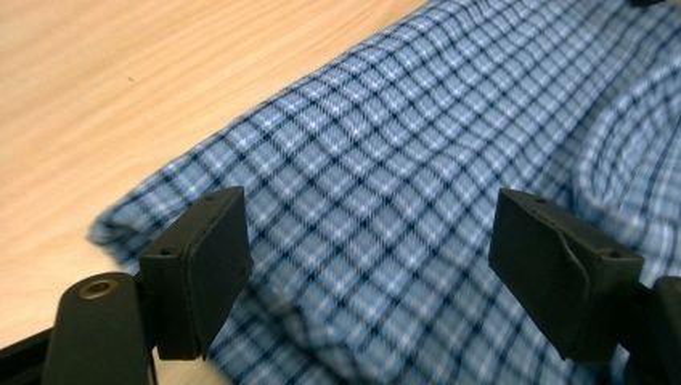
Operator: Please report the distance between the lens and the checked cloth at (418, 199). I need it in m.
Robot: The estimated depth of the checked cloth at (418, 199) from the camera is 0.116 meters.
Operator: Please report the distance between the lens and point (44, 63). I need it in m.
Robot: The estimated depth of point (44, 63) from the camera is 0.148 meters.
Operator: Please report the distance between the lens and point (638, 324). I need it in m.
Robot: The estimated depth of point (638, 324) from the camera is 0.060 meters.
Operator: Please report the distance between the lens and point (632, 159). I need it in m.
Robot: The estimated depth of point (632, 159) from the camera is 0.145 meters.
